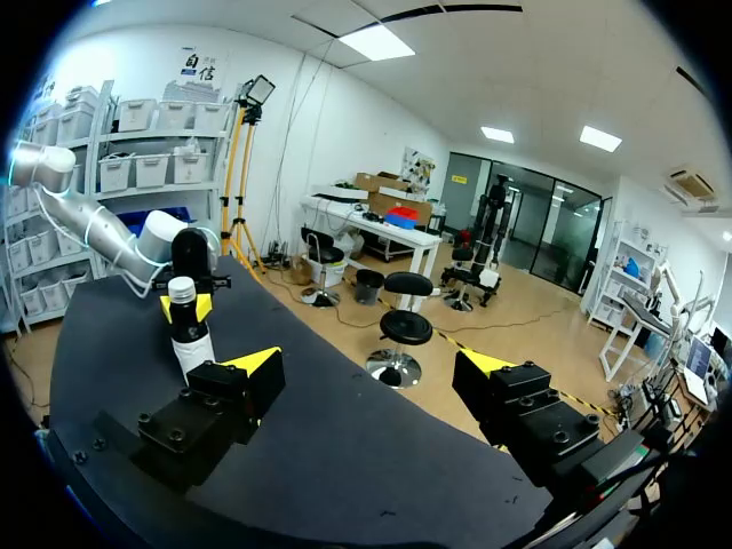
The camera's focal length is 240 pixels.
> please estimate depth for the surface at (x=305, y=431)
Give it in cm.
About 29.5 cm
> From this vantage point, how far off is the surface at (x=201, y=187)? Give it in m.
About 1.408 m
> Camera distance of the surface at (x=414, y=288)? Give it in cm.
About 142.8 cm
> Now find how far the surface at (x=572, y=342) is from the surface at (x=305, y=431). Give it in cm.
About 293.4 cm
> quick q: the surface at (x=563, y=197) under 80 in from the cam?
Nope
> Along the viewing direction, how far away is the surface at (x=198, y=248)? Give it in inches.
About 12.3 in
